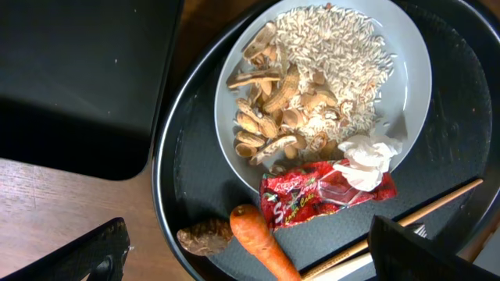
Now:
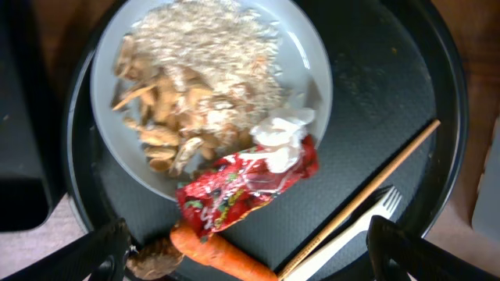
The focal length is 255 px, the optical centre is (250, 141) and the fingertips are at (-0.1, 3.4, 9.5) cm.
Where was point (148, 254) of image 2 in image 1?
[204, 231]
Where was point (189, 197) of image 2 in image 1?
[268, 189]
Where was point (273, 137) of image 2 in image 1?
[370, 158]
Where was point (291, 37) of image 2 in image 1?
[401, 72]
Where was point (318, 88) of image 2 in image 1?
[406, 124]
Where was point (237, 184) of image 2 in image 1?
[311, 189]
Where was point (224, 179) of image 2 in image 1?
[306, 182]
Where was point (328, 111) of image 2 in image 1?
[411, 147]
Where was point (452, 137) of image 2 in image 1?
[489, 198]
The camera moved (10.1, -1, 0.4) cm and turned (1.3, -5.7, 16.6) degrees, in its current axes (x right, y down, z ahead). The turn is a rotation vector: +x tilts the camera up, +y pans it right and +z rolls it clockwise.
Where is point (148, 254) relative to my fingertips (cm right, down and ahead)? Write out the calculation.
Match in image 1: (204, 231)
Lens distortion: small
Without the rotation = (204, 231) rotated by (-1.3, 5.7, -16.6) degrees = (258, 243)
Disparity in x = 258 - 148 = 110 px
Pixels from centre = 258 - 250 = 8 px
Depth = (focal length * move right - pixels from centre * move ahead) / disparity = (255 * 10.1 - 8 * 0.4) / 110 = (2575.5 - 3.2) / 110 = 2572.3 / 110 = 23.4 cm
Right of the camera: about -9.5 cm
Down from the camera: about 10.6 cm
From the fingertips = (right, down, depth) - fingertips = (-9.5, 10.6, 23.4) - (-0.1, 3.4, 9.5) = (-9.4, 7.2, 13.9) cm
Between the fingers? no
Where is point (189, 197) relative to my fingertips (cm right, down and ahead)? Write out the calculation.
Match in image 1: (268, 189)
Lens distortion: small
Without the rotation = (268, 189) rotated by (-1.3, 5.7, -16.6) degrees = (308, 185)
Disparity in x = 308 - 189 = 119 px
Pixels from centre = 308 - 250 = 58 px
Depth = (focal length * move right - pixels from centre * move ahead) / disparity = (255 * 10.1 - 58 * 0.4) / 119 = (2575.5 - 23.2) / 119 = 2552.3 / 119 = 21.4 cm
Right of the camera = (x - centre x) * depth / focal length = (189 - 250) * 21.4 / 255 = -5.1 cm
Down from the camera = (y - centre y) * depth / focal length = (197 - 141) * 21.4 / 255 = 4.7 cm
From the fingertips = (right, down, depth) - fingertips = (-5.1, 4.7, 21.4) - (-0.1, 3.4, 9.5) = (-5.0, 1.3, 11.9) cm
Between the fingers? no
